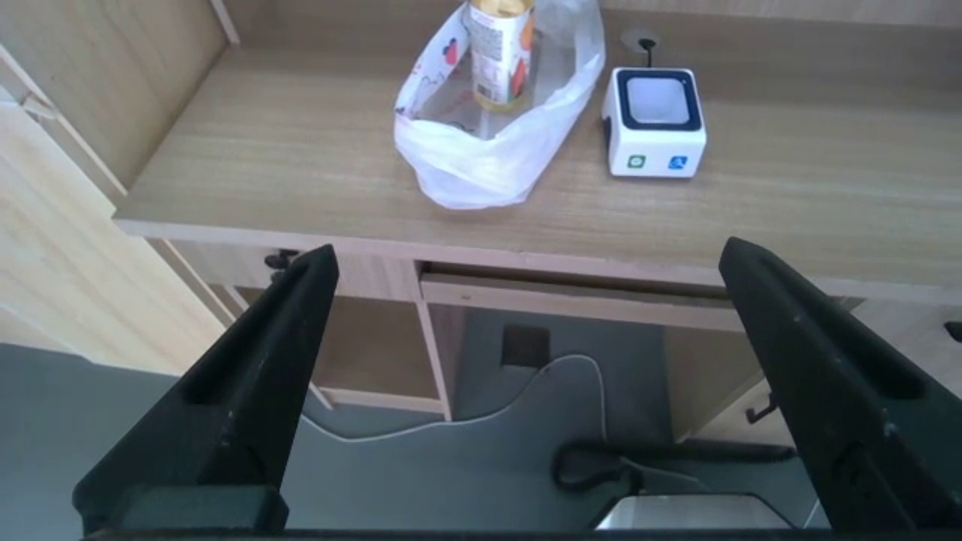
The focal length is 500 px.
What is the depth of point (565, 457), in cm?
109.2
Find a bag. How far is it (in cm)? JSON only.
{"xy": [478, 152], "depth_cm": 47.3}
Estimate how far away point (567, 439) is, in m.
1.115
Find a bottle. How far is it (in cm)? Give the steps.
Pixel: (502, 29)
Endpoints: (472, 56), (531, 56)
Size in the image = 531 − 472 = 59 px
True size ≈ 6.9 cm
Distance = focal length × true size / size in the image = 500 × 6.9 / 59 = 58.5 cm
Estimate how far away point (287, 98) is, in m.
0.649
